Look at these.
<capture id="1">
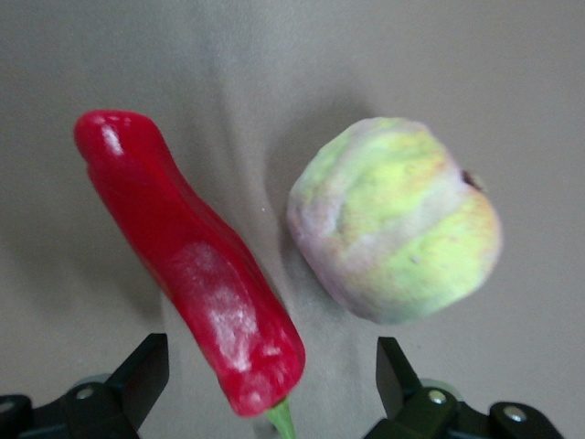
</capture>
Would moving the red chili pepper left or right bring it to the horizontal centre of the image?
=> right
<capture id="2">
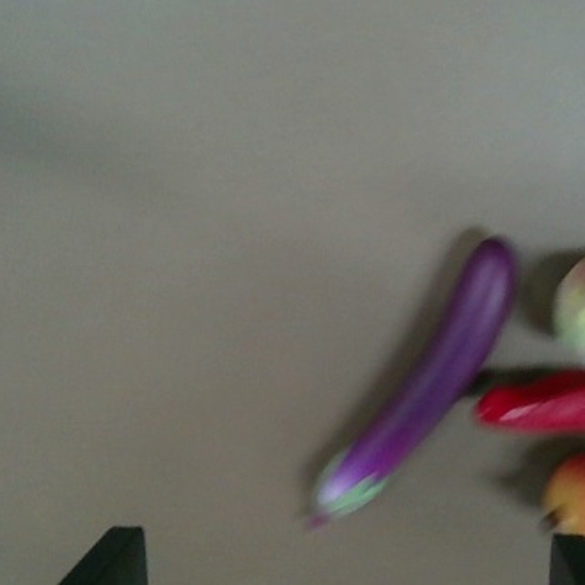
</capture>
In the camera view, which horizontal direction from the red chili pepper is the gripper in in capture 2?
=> left
